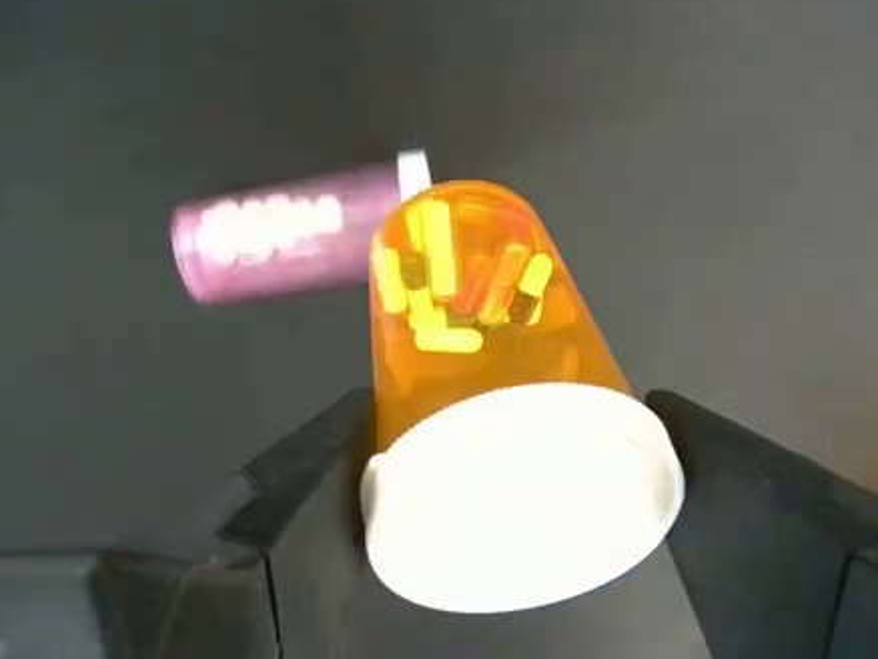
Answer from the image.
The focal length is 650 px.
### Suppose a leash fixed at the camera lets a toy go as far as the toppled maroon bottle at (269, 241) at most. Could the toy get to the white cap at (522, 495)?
yes

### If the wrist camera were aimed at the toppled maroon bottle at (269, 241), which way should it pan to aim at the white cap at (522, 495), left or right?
right

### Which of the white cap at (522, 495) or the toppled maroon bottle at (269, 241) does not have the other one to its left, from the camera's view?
the toppled maroon bottle

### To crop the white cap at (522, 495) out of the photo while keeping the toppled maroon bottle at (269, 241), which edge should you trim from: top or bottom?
bottom

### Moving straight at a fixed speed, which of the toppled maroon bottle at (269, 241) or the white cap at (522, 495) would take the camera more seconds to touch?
the toppled maroon bottle

